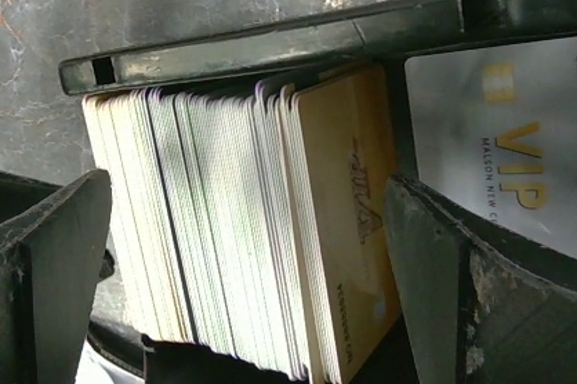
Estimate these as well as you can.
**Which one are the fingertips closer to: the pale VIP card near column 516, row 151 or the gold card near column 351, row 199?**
The gold card.

